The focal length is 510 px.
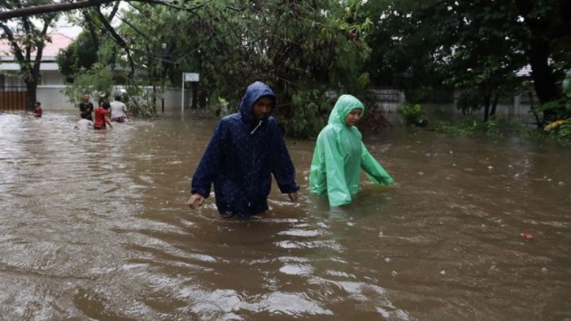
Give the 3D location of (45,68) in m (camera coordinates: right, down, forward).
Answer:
(-15.30, -5.85, 32.59)

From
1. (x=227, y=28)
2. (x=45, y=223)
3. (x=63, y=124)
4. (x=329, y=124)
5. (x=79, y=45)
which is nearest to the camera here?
(x=45, y=223)

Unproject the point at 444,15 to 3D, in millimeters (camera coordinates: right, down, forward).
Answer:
(5164, -4702, 16625)

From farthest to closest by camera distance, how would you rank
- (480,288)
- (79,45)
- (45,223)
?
1. (79,45)
2. (45,223)
3. (480,288)

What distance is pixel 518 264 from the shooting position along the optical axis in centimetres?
375

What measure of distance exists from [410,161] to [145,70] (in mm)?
5019

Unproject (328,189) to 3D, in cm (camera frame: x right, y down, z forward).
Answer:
(46, 31, 547)

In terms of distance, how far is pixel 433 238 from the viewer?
440 centimetres

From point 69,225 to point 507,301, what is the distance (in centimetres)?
361

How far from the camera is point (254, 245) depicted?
412 centimetres

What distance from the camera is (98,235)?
4305 mm

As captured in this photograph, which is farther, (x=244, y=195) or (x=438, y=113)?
(x=438, y=113)

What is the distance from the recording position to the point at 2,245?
3971mm

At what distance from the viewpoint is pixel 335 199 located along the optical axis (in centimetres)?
538

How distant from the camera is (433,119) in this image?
2347 centimetres

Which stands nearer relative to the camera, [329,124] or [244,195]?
[244,195]

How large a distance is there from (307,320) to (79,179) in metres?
5.04

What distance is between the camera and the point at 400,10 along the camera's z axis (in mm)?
19344

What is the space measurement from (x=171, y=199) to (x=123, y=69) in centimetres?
1026

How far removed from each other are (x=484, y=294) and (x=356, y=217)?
2012 mm

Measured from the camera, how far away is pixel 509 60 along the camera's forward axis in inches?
626

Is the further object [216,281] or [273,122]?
[273,122]

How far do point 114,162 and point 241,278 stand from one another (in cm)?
574
